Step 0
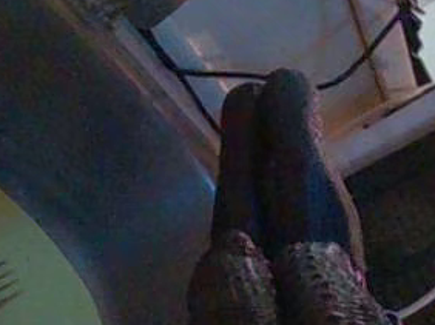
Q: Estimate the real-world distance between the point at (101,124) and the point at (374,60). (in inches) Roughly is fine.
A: They're about 13 inches apart.
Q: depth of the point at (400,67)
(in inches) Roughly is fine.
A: The camera is 28 inches from the point at (400,67).
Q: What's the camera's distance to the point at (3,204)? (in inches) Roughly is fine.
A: About 15 inches from the camera.
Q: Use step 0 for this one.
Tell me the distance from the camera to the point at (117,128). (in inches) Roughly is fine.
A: It's about 22 inches away.
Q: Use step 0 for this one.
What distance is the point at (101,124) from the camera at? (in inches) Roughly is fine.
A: Maybe 21 inches.
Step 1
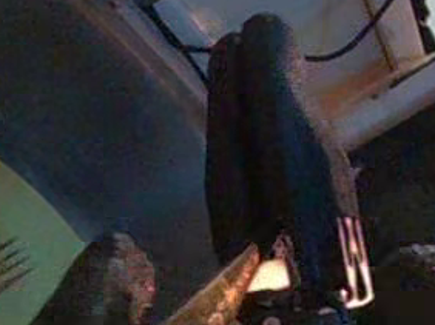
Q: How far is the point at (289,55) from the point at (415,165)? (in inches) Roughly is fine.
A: Somewhere around 20 inches.
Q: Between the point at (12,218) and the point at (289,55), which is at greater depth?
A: Probably the point at (12,218).
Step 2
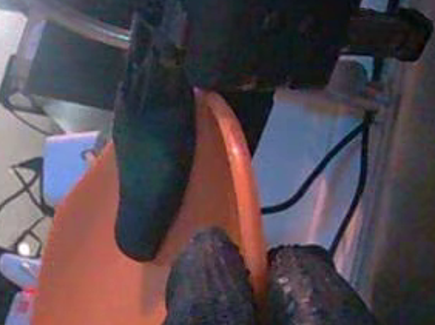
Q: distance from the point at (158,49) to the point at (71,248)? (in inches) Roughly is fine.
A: It comes to 6 inches.
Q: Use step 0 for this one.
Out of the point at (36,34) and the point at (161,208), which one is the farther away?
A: The point at (161,208) is farther.
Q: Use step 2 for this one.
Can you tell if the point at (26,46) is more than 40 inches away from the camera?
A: No.
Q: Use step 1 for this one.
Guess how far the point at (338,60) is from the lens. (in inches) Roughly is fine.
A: I'd say 28 inches.
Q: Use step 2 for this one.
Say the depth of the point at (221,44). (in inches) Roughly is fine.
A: It's roughly 5 inches from the lens.
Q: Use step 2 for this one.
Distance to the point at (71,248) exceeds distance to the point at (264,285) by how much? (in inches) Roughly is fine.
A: 8 inches, approximately.
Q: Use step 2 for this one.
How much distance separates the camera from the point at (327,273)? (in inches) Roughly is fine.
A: Its depth is about 3 inches.
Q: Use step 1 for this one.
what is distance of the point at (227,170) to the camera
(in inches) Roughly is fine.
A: 7 inches, roughly.
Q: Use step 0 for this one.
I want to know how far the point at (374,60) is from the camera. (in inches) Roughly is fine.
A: 28 inches, roughly.
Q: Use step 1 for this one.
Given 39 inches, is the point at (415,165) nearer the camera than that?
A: Yes.
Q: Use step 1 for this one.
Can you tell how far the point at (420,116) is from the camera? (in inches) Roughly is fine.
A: Looks like 26 inches.
